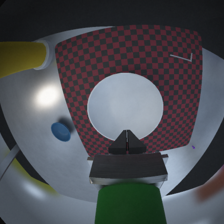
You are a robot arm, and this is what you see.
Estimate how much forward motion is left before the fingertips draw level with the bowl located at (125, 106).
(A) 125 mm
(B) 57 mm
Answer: A
